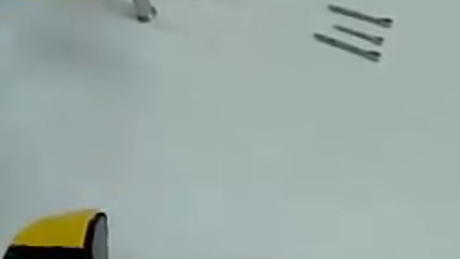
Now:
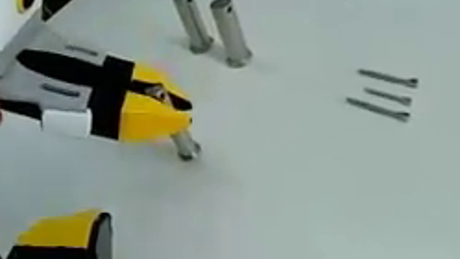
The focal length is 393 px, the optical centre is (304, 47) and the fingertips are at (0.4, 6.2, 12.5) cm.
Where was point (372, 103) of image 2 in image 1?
[342, 40]
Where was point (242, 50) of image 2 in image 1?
out of view
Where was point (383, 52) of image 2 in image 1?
out of view
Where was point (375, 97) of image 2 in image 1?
[345, 34]
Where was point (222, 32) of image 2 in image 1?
out of view
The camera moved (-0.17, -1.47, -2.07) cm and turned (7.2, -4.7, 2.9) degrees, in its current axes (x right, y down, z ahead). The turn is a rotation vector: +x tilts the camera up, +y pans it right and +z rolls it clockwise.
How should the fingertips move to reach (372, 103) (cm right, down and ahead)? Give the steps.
In image 1: (342, 40)
Lens distortion: small
With the camera's turn undone = (342, 40) rotated by (-7.2, 4.7, -2.9) degrees = (376, 87)
Disparity in y = 87 − 103 = -16 px
Pixels from centre = 87 − 47 = 40 px
Depth = (focal length × move down − pixels from centre × move ahead) / disparity = (393 × (-1.47) − 40 × (-2.07)) / (-16) = (-577.71 − (-82.8)) / (-16) = -494.91 / (-16) = 30.9 cm
Right of the camera ≈ 5.5 cm
Down from the camera ≈ 4.4 cm
Offset = (right, down, depth) − fingertips = (5.5, 4.4, 30.9) − (0.4, 6.2, 12.5) = (5.1, -1.8, 18.4) cm
Would the fingertips close on that exact spot? no
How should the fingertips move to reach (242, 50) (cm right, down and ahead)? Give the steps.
In image 1: out of view, so can't triangulate
Depth by eye ≈ 36.2 cm
Right of the camera = (x − centre x) × depth / focal length = (242 − 304) × 36.2 / 393 = -5.7 cm
Down from the camera = (y − centre y) × depth / focal length = (50 − 47) × 36.2 / 393 = 0.3 cm
Offset = (right, down, depth) − fingertips = (-5.7, 0.3, 36.2) − (0.4, 6.2, 12.5) = (-6.1, -5.9, 23.7) cm
Would the fingertips close on that exact spot? no
